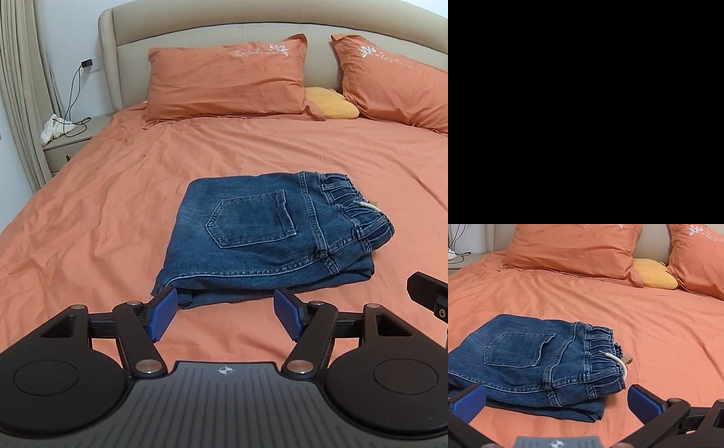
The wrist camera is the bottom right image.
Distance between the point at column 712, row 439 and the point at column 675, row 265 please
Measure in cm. It's about 104.2 cm.
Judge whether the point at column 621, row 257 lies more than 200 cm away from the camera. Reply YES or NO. NO
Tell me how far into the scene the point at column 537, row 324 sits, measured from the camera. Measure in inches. The depth is 19.6 in.
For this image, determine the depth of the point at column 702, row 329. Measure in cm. 63.5 cm, roughly.
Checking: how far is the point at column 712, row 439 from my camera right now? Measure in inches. It's 2.3 in away.
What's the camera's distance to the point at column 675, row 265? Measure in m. Approximately 0.955 m.
